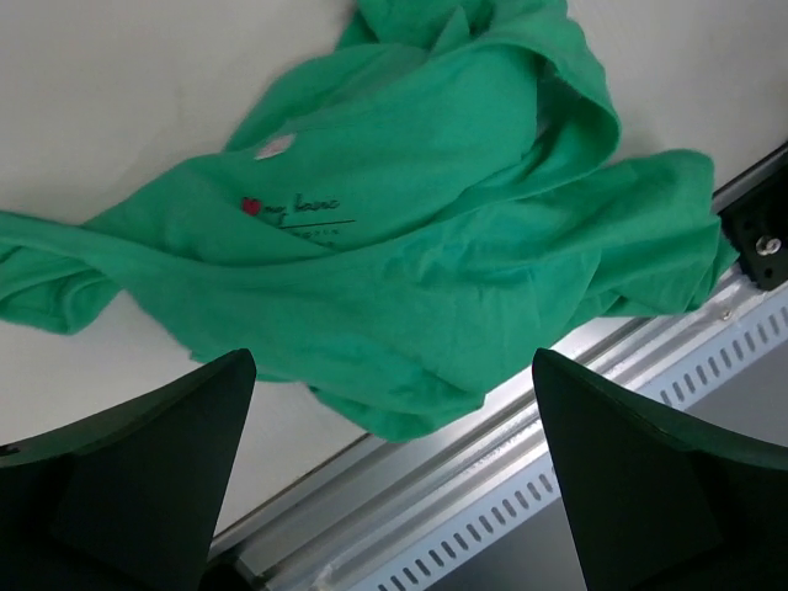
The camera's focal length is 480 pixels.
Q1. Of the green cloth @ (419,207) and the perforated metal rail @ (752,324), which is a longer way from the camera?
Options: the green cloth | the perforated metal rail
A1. the perforated metal rail

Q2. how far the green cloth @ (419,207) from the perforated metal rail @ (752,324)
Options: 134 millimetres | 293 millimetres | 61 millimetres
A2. 293 millimetres

